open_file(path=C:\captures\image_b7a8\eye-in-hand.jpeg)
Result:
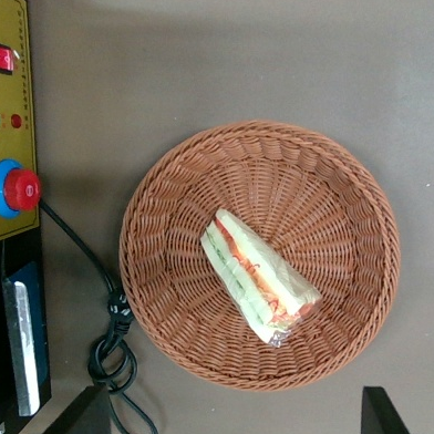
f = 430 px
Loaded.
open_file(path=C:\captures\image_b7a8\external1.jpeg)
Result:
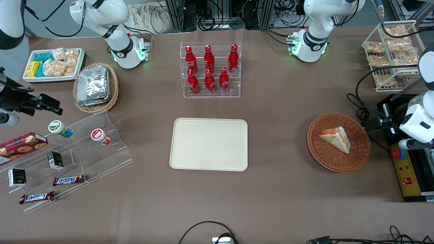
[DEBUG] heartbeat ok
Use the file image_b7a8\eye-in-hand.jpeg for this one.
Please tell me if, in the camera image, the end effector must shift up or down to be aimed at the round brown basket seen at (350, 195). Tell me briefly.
It has to go up to point at the round brown basket seen at (350, 195).
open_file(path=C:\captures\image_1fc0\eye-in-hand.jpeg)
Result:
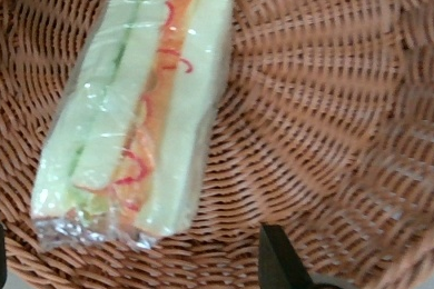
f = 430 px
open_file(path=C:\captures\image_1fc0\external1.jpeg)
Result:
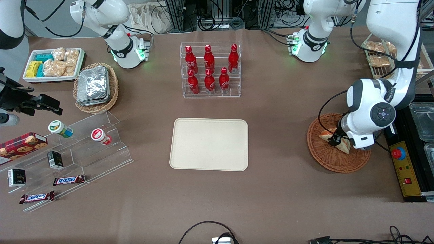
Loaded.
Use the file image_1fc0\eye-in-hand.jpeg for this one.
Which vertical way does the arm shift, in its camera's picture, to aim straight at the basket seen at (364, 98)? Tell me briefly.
That's a move up.
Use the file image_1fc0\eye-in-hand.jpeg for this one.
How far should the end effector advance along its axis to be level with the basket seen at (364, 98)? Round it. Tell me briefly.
About 7 cm, forward only.
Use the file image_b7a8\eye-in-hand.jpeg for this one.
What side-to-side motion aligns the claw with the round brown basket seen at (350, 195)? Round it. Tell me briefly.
Something like 10 cm right.
